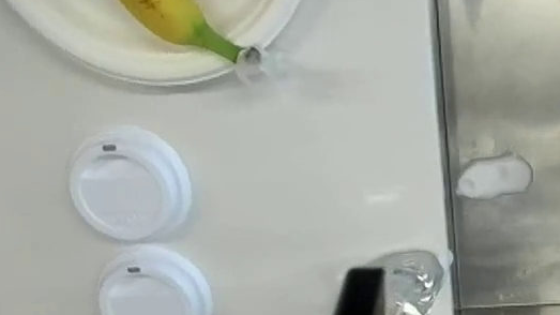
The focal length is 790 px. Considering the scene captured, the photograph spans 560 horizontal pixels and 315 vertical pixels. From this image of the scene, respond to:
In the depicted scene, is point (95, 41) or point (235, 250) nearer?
point (95, 41)

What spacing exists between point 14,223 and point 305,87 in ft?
0.85

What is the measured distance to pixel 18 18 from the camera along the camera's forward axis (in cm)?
60.8

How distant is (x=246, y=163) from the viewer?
0.60 m

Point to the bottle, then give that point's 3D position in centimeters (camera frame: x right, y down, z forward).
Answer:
(413,296), at (10.4, 10.9, 60.6)

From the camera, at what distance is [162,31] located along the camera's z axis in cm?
55.5

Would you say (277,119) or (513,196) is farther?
(513,196)

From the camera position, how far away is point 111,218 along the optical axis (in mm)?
627

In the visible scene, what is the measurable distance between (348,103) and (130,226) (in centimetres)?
19.2

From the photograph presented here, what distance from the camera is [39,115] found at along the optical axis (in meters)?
0.63

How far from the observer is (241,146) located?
60.1cm

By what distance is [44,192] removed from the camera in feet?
2.14

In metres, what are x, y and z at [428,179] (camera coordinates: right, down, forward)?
(0.110, 0.016, 0.576)

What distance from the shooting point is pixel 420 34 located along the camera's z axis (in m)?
0.54

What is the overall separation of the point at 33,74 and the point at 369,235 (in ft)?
0.87

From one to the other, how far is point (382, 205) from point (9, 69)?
0.28 meters

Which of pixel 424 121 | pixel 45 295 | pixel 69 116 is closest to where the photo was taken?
pixel 424 121

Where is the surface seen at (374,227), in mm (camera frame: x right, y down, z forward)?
(71, 53, 599)
